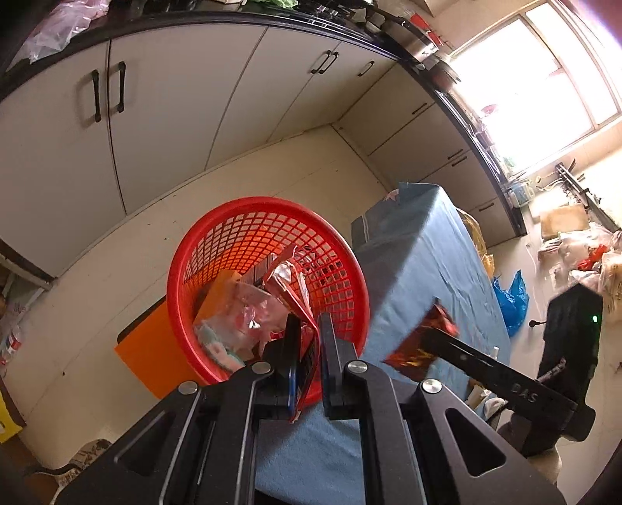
- What depth does the camera see the blue-covered table at (428, 280) at?
- It's about 14.3 in away.
- Estimate the distance between the camera and the blue plastic bag at (513, 299).
- It's 32.4 in away.
- Depth of the orange board at (152, 350) from the viewer?
- Roughly 10.5 in.
- In the actual world, the point at (475, 128) is how far from the blue plastic bag at (513, 299)?
- approx 52.4 in
- By what amount is the point at (402, 156) deeper than the point at (434, 422)?
- Something like 55.6 in.
- Looking at this photo, what's the depth of the point at (503, 355)?
- Looks like 22.1 in.
- In this picture, how far from the camera is the point at (123, 132)?
- Depth: 14.9 in.
